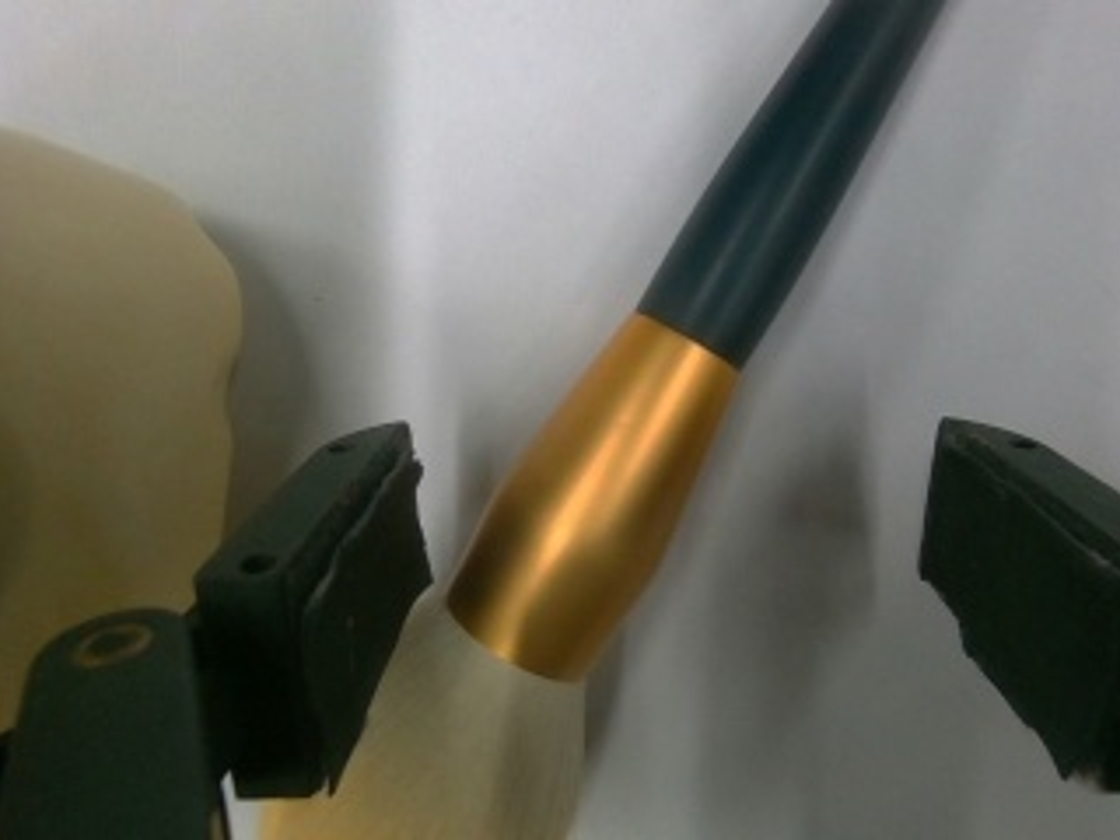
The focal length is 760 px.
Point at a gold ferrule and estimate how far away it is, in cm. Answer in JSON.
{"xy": [579, 519], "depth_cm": 9.5}
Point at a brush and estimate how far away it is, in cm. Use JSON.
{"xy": [467, 761], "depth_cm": 8.6}
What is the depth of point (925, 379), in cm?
11.2
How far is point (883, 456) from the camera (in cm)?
11.3
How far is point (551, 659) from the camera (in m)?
0.095
